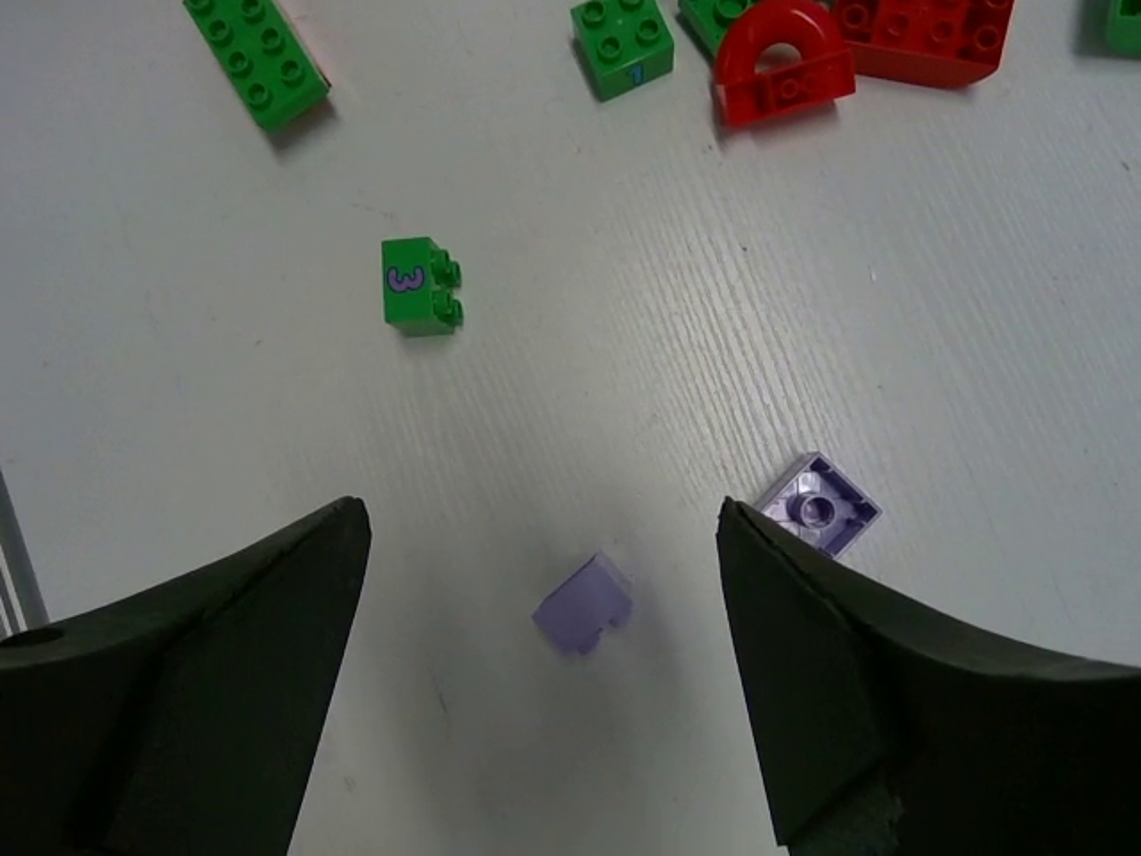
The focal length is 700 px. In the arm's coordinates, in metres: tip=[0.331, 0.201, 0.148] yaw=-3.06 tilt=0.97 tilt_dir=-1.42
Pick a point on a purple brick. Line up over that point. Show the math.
Purple brick: at (592, 601)
Spot straight below the gripper: (584, 505)
Error right in the picture ≈ 0.005 m
Error up in the picture ≈ -0.034 m
Picture right, in the arm's axes = (cos(yaw), sin(yaw)) = (cos(-3.06), sin(-3.06)) = (-0.997, -0.082)
Picture up, in the arm's axes = (-sin(yaw), cos(yaw)) = (0.082, -0.997)
Move = error right × picture right + error up × picture up = 0.005 × (-0.997, -0.082) + (-0.034) × (0.082, -0.997) = (-0.008, 0.033) m
New position = tip + move = (0.331, 0.201) + (-0.008, 0.033) = (0.323, 0.234) m
Length of the move = √((-0.008)² + 0.033²) = 0.034 m
Lined up before moving (within 0.02 m)? 0.034 ≥ 0.02, so no
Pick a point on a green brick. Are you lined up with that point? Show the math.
Green brick: at (259, 52)
Spot straight below the gripper: (584, 505)
Error right in the picture ≈ -0.131 m
Error up in the picture ≈ 0.179 m
Picture right, in the arm's axes = (cos(yaw), sin(yaw)) = (cos(-3.06), sin(-3.06)) = (-0.997, -0.082)
Picture up, in the arm's axes = (-sin(yaw), cos(yaw)) = (0.082, -0.997)
Move = error right × picture right + error up × picture up = -0.131 × (-0.997, -0.082) + 0.179 × (0.082, -0.997) = (0.145, -0.168) m
New position = tip + move = (0.331, 0.201) + (0.145, -0.168) = (0.476, 0.033) m
Length of the move = √(0.145² + (-0.168)²) = 0.222 m
Lined up (within 0.02 m)? 0.222 ≥ 0.02, so no
